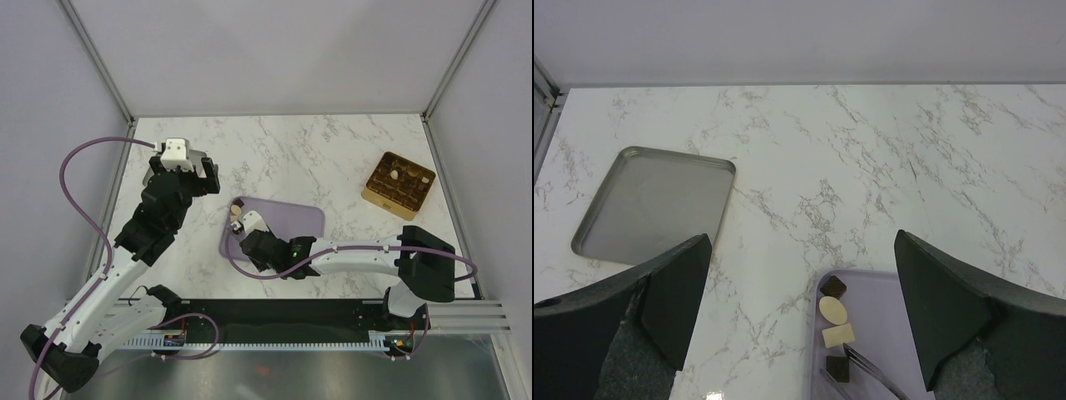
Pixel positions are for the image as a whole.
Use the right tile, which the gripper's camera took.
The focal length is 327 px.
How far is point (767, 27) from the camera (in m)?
0.557
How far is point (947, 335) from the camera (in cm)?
9.6
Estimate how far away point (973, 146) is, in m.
0.584
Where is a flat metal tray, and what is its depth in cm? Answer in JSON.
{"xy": [651, 204], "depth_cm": 47.5}
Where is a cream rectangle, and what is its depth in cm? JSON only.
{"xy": [839, 335], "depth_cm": 38.7}
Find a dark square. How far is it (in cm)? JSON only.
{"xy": [833, 288], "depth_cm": 41.6}
